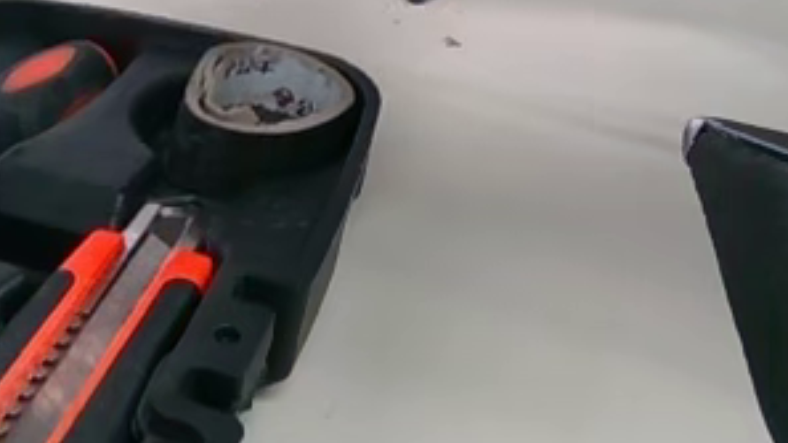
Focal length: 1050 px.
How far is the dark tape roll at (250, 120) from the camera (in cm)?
26.1
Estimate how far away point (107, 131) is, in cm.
25.7
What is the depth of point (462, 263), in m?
0.248
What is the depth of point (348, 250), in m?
0.252
